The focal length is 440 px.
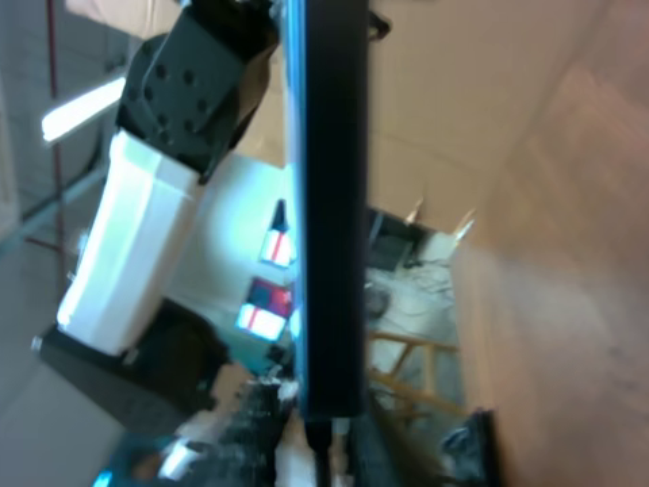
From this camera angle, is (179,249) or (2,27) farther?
(2,27)

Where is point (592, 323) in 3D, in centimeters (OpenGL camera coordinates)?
(28.3, -8.5, -46.2)

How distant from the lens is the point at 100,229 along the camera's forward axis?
0.286 m

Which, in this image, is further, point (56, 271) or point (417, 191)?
point (56, 271)

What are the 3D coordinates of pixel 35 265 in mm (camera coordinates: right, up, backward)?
(-2298, -178, -3463)

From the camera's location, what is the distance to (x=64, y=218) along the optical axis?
349.3 centimetres

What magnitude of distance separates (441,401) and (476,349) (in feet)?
5.952

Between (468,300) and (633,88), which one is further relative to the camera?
(468,300)

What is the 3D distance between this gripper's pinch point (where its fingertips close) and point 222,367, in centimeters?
31.1

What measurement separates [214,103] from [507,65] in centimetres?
71.0

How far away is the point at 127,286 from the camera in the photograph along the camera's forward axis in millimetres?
304

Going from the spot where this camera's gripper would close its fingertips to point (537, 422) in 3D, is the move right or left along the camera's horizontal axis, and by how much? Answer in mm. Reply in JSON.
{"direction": "right", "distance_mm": 239}

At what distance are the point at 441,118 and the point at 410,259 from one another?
3079mm

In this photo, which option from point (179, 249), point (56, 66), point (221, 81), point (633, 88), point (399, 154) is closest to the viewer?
point (221, 81)

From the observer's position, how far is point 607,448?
38.8 cm

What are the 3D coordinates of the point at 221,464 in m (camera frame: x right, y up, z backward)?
(-0.014, -0.030, -0.060)

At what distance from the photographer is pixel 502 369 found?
60.1cm

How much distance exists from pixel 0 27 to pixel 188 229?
2.845 meters

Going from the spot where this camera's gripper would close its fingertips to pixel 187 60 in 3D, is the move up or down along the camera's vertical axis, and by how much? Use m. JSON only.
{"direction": "up", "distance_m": 0.123}

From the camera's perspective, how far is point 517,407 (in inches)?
21.09

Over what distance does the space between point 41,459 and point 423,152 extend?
4384 mm

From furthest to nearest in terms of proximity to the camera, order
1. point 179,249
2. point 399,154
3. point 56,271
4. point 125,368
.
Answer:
point 56,271 > point 399,154 > point 125,368 > point 179,249

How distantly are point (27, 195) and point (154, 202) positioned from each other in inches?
132.65

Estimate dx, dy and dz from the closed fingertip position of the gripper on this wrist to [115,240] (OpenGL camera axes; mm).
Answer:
(-136, 37, -191)

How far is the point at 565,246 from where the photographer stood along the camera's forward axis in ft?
1.833

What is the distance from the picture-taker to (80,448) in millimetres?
4055

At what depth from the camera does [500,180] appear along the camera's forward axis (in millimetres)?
851
